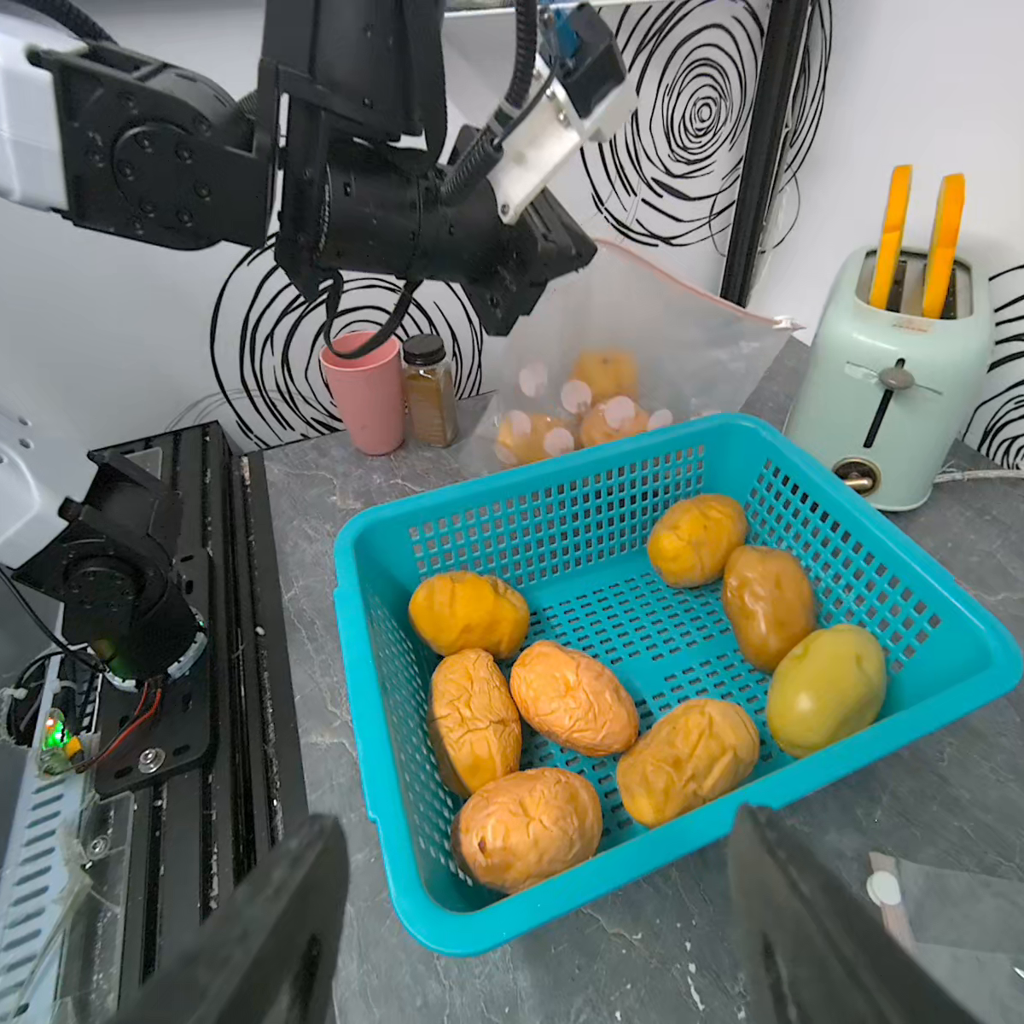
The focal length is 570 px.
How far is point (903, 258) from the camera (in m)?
0.558
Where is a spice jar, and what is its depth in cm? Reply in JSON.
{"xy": [428, 391], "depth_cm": 59.2}
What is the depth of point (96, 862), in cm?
34.3
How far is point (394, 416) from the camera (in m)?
0.603
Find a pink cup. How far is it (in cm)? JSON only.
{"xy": [360, 391], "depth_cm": 56.7}
